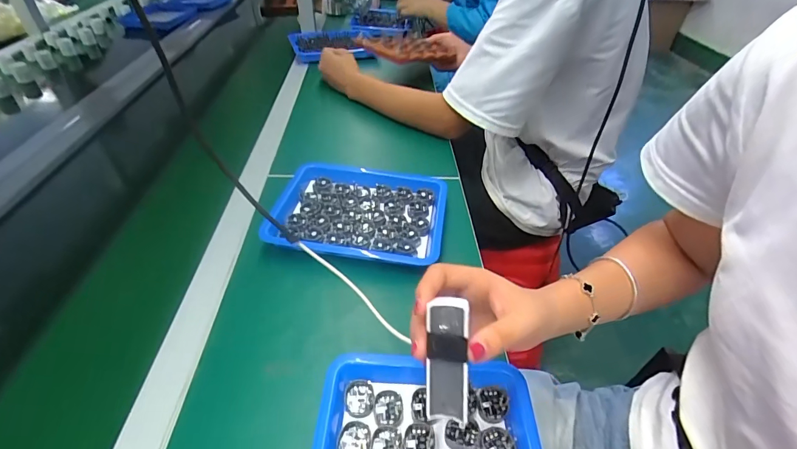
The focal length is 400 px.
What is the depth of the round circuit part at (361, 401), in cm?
34.5
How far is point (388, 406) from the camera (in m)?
0.33
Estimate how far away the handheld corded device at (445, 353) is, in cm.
26.5
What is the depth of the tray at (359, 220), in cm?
52.8
